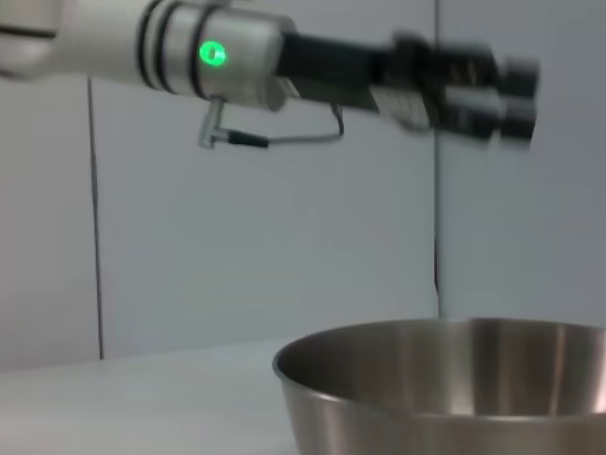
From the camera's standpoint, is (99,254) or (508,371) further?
(99,254)

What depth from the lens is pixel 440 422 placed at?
37.0cm

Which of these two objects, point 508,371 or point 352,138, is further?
point 352,138

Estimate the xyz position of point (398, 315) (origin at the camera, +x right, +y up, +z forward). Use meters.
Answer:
(0.115, -0.106, 1.006)

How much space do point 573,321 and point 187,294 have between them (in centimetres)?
39.7

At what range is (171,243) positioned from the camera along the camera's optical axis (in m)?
0.89

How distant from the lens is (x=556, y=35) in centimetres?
81.8

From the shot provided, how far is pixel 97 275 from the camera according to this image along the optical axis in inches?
33.93

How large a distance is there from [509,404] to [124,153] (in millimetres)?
491

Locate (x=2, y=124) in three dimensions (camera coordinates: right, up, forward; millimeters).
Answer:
(-289, 99, 814)

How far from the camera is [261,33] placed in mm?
519

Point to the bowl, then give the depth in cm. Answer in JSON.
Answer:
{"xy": [494, 447], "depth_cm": 36.5}

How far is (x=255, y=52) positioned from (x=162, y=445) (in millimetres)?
303

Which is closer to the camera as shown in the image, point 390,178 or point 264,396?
point 264,396

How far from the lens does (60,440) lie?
0.65 meters

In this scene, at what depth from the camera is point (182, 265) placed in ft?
2.93

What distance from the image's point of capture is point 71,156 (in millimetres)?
841

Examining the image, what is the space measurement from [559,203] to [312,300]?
0.963 ft
